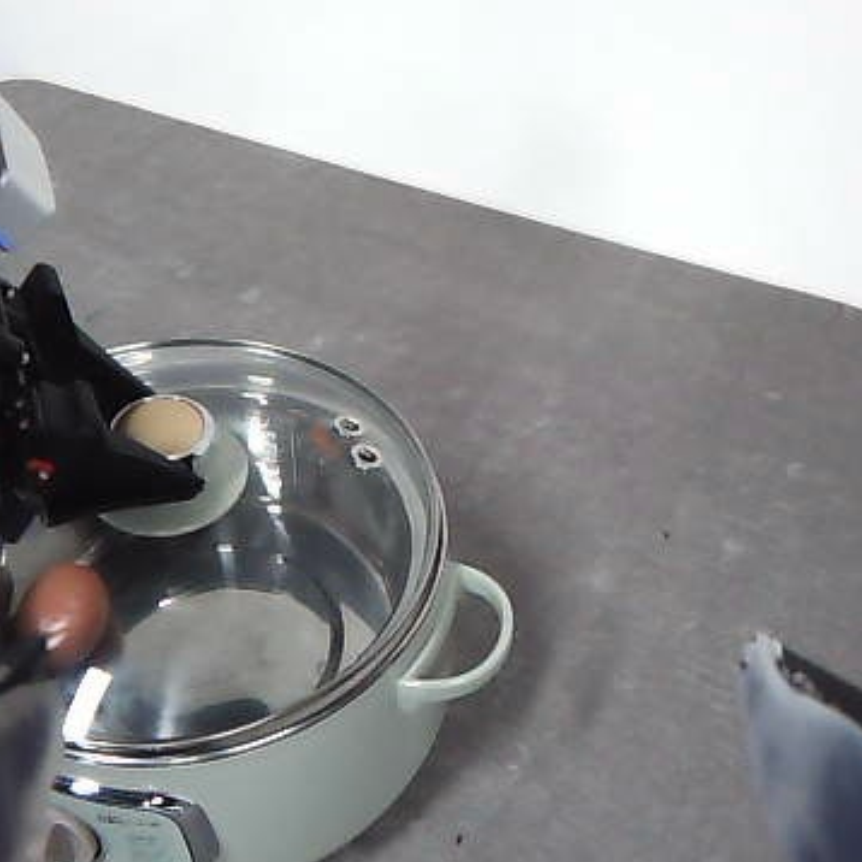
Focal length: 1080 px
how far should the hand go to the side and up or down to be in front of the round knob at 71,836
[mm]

133 millimeters left and 232 millimeters down should do it.

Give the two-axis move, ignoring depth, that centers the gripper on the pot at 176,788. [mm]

88 millimeters left and 206 millimeters down should do it.

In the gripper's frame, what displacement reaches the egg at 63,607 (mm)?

The hand-frame displacement from the fingertips to the egg at 63,607 is 167 millimeters left, 195 millimeters down and 361 millimeters forward.

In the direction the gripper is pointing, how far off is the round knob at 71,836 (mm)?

About 241 millimeters.

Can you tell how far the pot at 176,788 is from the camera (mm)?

429 millimeters.

